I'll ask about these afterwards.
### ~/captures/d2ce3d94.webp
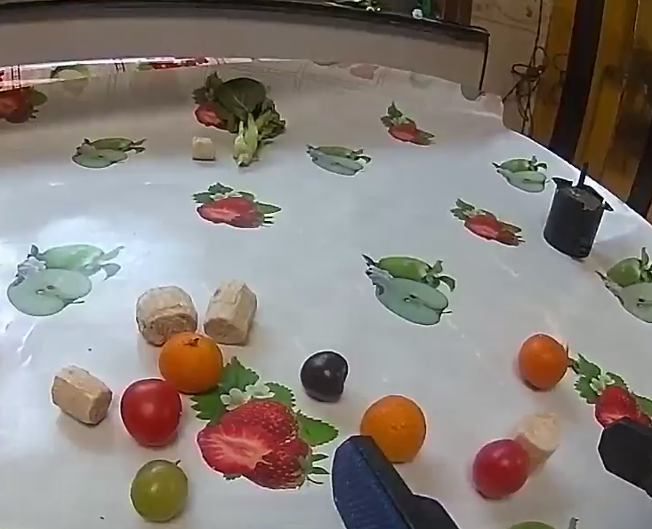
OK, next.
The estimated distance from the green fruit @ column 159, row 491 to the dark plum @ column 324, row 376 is 0.116 m.
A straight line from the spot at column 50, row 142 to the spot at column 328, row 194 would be 0.333 m long.
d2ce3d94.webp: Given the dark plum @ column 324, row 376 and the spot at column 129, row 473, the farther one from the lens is the dark plum @ column 324, row 376.
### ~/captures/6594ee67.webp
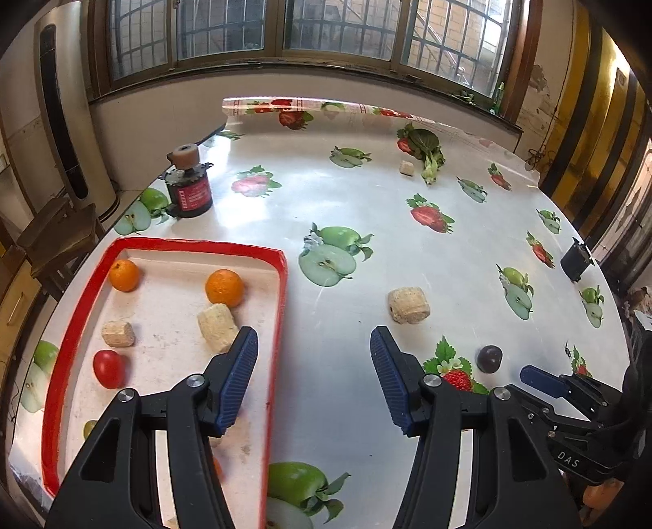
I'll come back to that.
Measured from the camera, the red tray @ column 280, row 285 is 0.219 m away.
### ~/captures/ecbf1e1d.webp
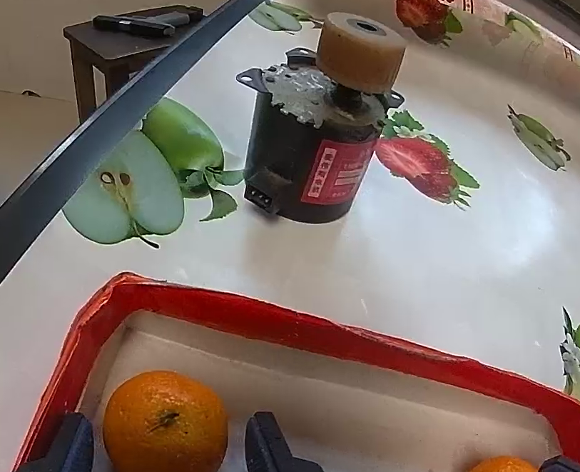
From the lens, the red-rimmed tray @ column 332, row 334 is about 0.132 m away.
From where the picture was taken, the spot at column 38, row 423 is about 0.088 m away.
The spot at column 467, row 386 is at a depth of 0.144 m.
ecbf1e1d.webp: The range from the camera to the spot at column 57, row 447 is 0.083 m.
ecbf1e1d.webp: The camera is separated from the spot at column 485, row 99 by 0.385 m.
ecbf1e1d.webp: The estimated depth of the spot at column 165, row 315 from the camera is 0.133 m.
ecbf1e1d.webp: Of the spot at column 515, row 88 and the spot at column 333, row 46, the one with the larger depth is the spot at column 515, row 88.
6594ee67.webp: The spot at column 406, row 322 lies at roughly 0.225 m from the camera.
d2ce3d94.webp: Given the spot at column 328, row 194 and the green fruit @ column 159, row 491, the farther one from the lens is the spot at column 328, row 194.
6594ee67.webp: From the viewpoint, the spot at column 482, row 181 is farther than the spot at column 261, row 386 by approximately 0.291 m.
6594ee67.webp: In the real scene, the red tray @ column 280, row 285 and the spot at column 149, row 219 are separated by 0.217 m, point to point.
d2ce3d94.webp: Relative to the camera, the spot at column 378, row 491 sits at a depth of 0.098 m.
